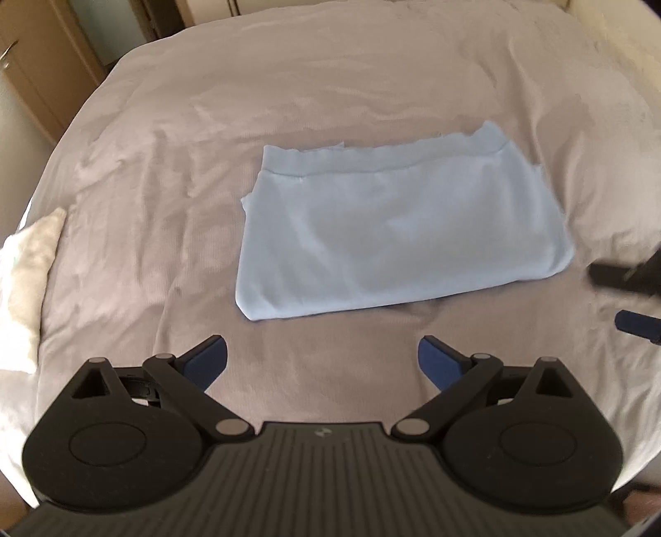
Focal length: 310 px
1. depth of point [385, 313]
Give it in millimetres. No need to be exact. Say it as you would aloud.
Three hundred fifty-nine millimetres.
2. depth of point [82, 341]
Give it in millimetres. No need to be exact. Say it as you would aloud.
Three hundred sixty millimetres.
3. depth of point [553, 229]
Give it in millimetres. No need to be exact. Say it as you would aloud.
Three hundred seventy-seven millimetres.
